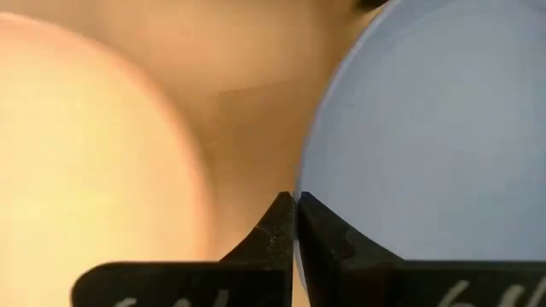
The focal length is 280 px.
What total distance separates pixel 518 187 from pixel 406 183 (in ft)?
0.231

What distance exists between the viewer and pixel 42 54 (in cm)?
13.7

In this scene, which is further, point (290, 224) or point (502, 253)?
point (502, 253)

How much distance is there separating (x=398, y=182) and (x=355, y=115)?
4.3 centimetres

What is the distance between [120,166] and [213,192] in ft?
0.173

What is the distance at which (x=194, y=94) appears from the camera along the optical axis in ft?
0.504

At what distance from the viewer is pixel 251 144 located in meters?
0.164

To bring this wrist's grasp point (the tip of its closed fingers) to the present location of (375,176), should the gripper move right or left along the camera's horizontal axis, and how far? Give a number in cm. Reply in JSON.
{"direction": "right", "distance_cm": 4.0}

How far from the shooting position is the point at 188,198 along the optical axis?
0.162 m

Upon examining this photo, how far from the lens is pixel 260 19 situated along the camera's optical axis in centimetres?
15.4

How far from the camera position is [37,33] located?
0.135 metres

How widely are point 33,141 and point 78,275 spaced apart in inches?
3.12

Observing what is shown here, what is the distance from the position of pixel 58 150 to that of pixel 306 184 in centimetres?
13.1

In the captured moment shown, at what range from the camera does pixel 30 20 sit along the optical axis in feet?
0.439

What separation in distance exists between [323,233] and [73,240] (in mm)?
151

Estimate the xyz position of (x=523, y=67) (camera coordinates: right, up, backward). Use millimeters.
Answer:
(126, 44, -138)

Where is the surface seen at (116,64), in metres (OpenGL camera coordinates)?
(-0.081, 0.047, -0.144)

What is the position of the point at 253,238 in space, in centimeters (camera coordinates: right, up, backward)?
(-0.5, -2.1, -7.0)

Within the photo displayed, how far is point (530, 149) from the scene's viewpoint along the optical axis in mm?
150

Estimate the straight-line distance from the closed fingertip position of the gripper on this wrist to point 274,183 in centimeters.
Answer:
6.2

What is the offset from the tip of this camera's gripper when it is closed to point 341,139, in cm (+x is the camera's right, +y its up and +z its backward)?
(2.1, 2.6, -1.7)

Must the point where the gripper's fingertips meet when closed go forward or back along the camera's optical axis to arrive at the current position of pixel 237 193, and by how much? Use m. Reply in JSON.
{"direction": "forward", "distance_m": 0.058}

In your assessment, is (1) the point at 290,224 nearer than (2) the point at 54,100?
Yes

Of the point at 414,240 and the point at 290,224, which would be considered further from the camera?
the point at 414,240

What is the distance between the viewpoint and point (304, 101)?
167mm
